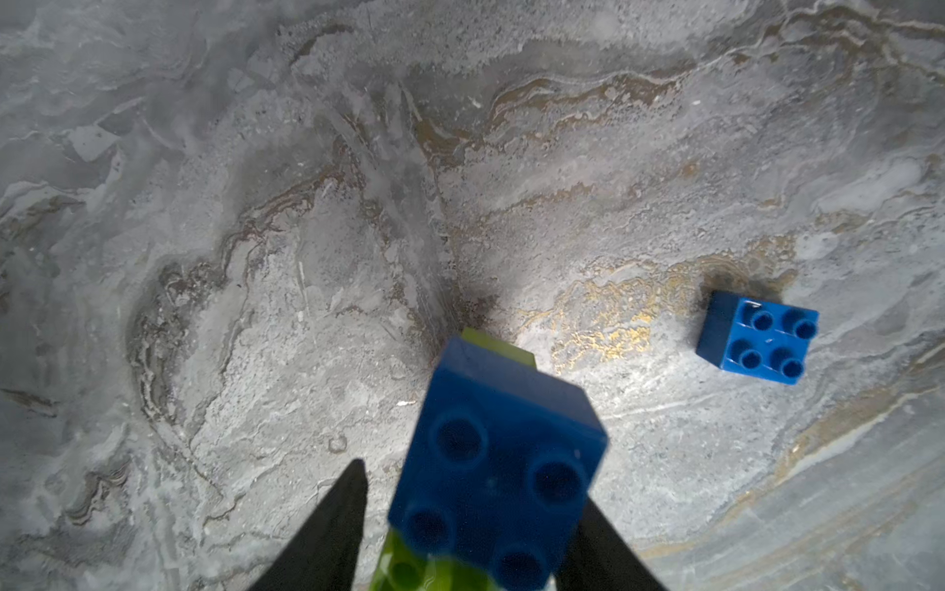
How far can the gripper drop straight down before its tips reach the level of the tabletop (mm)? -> About 97 mm.
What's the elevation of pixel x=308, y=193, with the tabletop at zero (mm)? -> About 0 mm.
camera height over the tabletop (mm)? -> About 185 mm.
